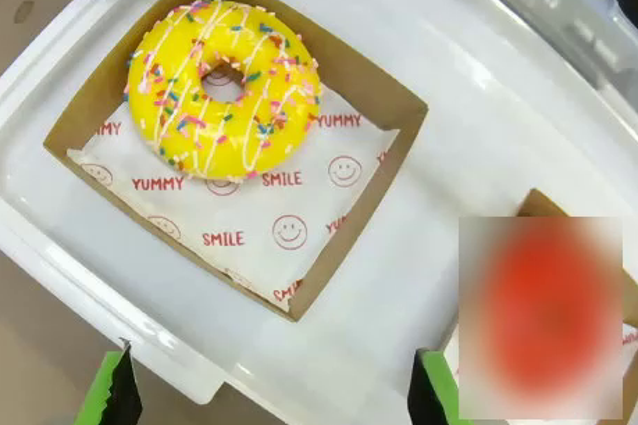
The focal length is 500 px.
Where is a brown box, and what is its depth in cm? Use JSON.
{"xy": [353, 77], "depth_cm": 25.1}
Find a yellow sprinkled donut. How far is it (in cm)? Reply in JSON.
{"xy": [214, 139], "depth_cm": 22.1}
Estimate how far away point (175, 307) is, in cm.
23.8
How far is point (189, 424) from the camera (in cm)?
23.6
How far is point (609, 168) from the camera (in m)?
0.291
